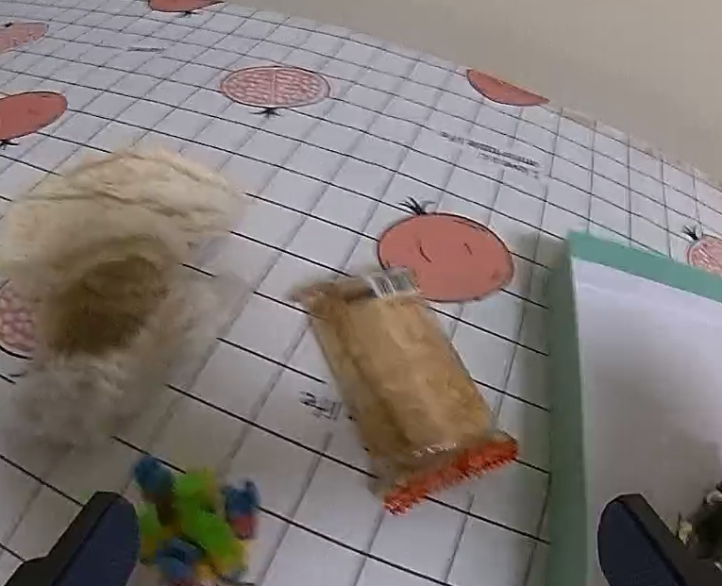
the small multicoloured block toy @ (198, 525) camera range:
15.0 cm
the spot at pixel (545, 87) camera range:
46.4 cm
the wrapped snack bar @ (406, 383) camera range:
20.9 cm
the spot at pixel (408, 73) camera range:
42.0 cm
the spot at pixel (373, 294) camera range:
23.0 cm
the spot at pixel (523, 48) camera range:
45.4 cm
